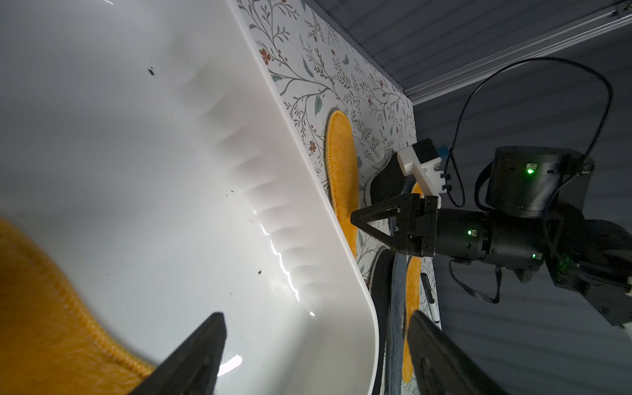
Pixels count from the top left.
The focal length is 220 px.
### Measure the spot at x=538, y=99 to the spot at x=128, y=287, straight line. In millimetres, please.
Roughly 809 mm.

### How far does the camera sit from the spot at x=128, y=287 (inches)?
Roughly 5.1 in.

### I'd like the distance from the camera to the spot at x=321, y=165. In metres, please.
Roughly 0.295 m.

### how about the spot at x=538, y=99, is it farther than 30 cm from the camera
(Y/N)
Y.

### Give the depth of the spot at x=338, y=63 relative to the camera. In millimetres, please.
Roughly 360 mm.

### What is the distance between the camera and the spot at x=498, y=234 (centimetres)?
Roughly 23.4 cm.

